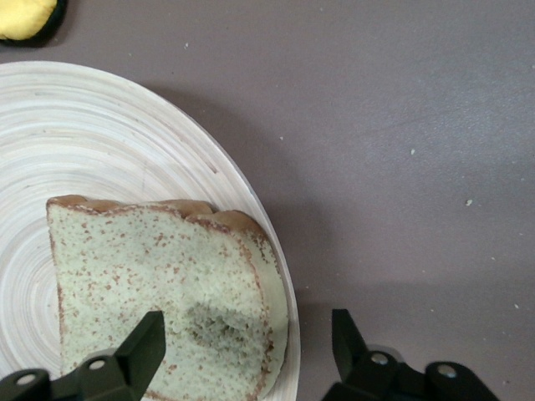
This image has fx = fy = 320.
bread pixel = (167, 292)
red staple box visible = NO
